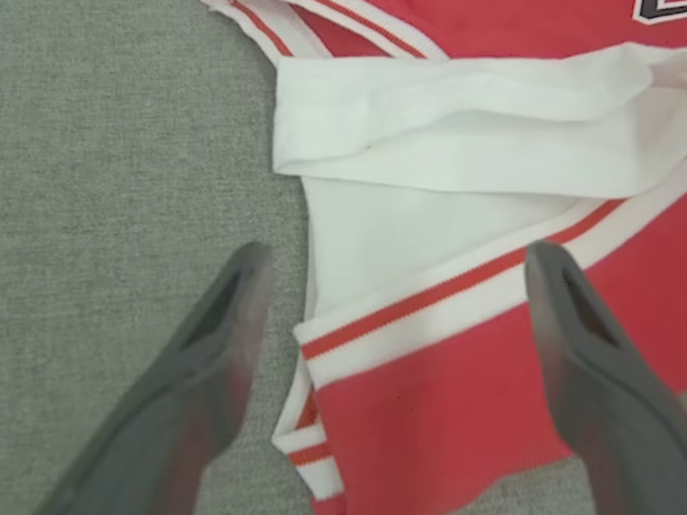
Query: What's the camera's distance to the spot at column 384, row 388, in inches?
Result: 6 inches.
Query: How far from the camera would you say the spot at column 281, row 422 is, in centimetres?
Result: 15 centimetres.
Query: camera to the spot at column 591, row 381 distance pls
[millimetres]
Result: 77 millimetres.
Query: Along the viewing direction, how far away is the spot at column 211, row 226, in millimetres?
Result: 166 millimetres.
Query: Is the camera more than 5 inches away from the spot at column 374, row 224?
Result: Yes.
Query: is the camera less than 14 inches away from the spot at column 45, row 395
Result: Yes.
